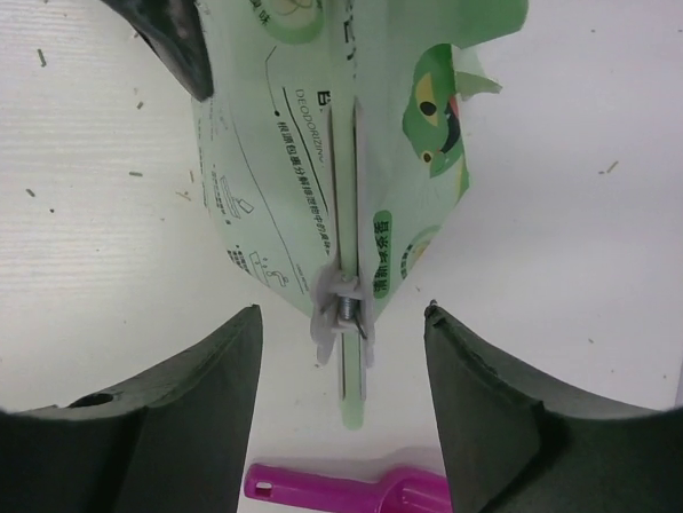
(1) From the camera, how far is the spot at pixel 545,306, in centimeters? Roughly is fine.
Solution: 42 cm
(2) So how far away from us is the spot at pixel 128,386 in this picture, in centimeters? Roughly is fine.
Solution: 8 cm
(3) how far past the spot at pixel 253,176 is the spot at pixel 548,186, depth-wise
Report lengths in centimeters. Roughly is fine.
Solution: 19 cm
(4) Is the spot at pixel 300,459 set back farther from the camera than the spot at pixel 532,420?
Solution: Yep
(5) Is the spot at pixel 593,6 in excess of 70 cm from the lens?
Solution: Nope
